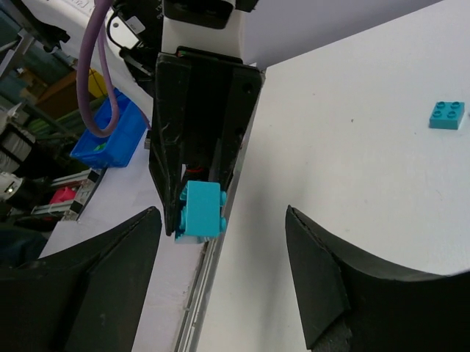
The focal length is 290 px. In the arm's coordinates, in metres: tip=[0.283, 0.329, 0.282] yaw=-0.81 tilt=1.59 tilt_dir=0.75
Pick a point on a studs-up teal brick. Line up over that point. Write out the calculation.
Studs-up teal brick: at (446, 117)
Spot straight below the gripper: (344, 326)
Gap right in the image ~ 0.193 m
Gap up in the image ~ 0.225 m
Image right, in the arm's axes = (cos(yaw), sin(yaw)) = (cos(-0.81), sin(-0.81)) = (0.689, -0.724)
Image up, in the arm's axes = (-sin(yaw), cos(yaw)) = (0.724, 0.689)
Move = gap right * image right + gap up * image up = 0.193 * (0.689, -0.724) + 0.225 * (0.724, 0.689) = (0.296, 0.015) m
New position = tip + move = (0.283, 0.329) + (0.296, 0.015) = (0.579, 0.344) m
Distance to move = sqrt(0.296**2 + 0.015**2) = 0.296 m
Lined up before the move (within 0.02 m)? 0.296 >= 0.02, so no
